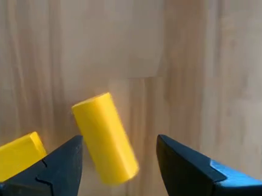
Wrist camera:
Query: Could you tell me the side and height adjustment to line the gripper up with the yellow cylinder located at column 105, row 147?
Result: left 0.9 cm, down 1.2 cm
Query: How far away along the pointing direction is the yellow cylinder located at column 105, row 147 from the gripper fingertips?
Result: 1.4 cm
